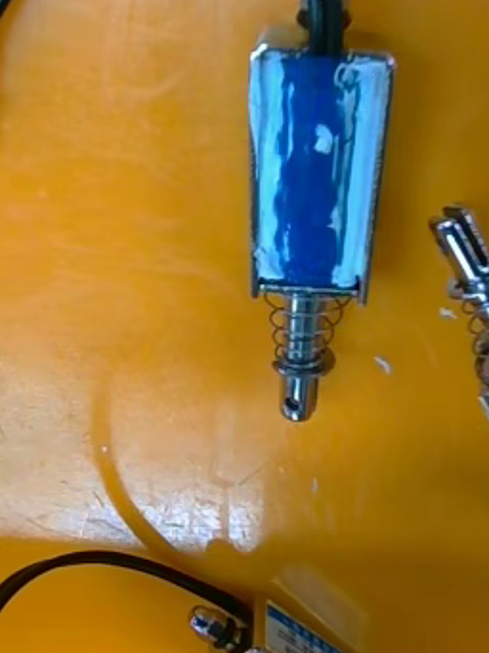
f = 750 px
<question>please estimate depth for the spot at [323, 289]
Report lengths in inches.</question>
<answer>3.8</answer>
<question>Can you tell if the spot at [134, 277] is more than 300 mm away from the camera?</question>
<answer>no</answer>
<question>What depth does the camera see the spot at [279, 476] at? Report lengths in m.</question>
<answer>0.126</answer>
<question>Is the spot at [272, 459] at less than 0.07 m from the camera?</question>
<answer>no</answer>
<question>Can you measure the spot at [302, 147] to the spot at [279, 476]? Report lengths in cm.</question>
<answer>5.9</answer>
